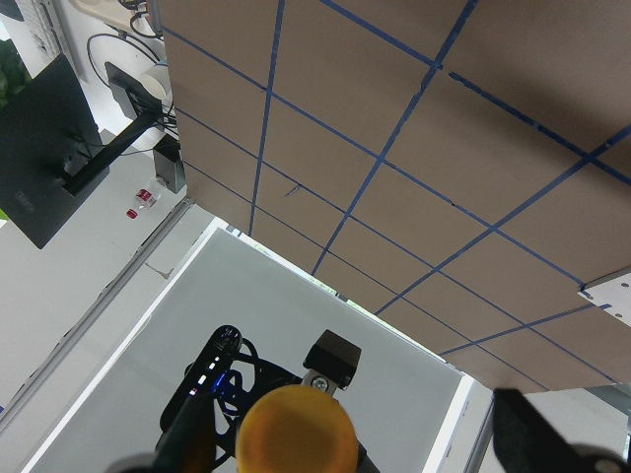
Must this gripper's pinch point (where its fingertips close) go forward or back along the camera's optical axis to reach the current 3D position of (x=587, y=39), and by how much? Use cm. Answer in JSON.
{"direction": "forward", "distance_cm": 33.4}

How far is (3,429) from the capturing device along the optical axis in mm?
1157

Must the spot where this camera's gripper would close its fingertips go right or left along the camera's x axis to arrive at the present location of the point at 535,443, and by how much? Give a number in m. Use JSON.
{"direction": "right", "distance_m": 0.044}

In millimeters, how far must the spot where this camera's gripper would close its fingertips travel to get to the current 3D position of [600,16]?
506

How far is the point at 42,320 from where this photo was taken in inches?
92.34

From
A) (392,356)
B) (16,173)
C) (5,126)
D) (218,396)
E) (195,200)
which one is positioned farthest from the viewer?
(392,356)

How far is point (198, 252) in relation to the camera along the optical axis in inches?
94.39

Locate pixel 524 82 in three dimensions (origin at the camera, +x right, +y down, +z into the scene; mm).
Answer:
(260, -195, 572)

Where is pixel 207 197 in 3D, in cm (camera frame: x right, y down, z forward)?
(-32.6, -12.2, 137.0)

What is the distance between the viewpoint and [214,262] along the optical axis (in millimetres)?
2393

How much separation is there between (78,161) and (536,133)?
111.4cm

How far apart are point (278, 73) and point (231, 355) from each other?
0.566m

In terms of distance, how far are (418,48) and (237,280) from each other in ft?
6.263

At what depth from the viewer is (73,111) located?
1111mm

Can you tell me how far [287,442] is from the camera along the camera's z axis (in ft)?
0.518

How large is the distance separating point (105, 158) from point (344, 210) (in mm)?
645

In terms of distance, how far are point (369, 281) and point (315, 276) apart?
22.3 centimetres

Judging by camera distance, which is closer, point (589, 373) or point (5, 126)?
point (5, 126)

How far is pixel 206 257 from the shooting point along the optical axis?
7.858 ft

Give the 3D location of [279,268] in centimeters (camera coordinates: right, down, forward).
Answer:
(-19.7, 16.1, 242.3)

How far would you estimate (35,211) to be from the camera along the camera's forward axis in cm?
116.9

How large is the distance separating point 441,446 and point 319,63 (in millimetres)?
2067

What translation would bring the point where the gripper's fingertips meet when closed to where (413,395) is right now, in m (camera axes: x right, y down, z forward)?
(0.473, 0.732, 2.134)

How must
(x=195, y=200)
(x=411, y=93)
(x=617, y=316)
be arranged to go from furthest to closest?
(x=195, y=200) → (x=617, y=316) → (x=411, y=93)

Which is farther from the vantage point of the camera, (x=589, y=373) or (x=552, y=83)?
(x=589, y=373)

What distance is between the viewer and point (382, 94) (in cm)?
70.4
